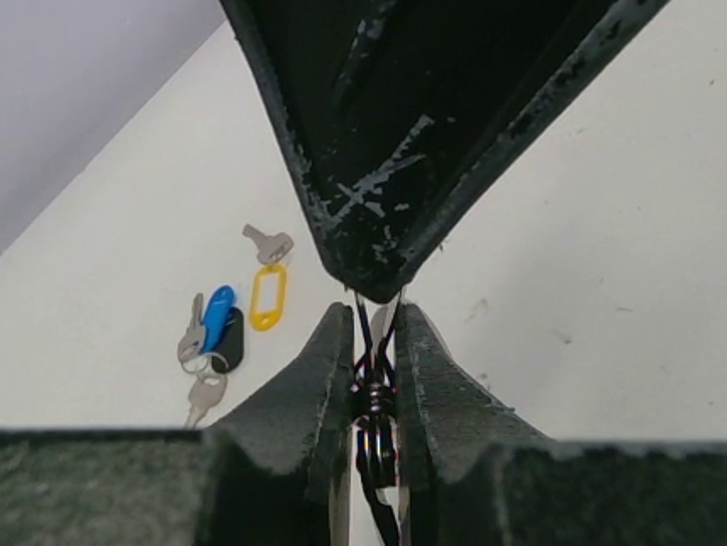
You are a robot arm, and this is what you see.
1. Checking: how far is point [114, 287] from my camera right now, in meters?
Around 0.502 m.
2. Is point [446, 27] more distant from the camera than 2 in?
Yes.
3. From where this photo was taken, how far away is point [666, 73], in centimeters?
Around 38.0 cm.
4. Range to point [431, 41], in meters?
Around 0.082 m.
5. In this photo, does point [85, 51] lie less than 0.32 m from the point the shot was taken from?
No.
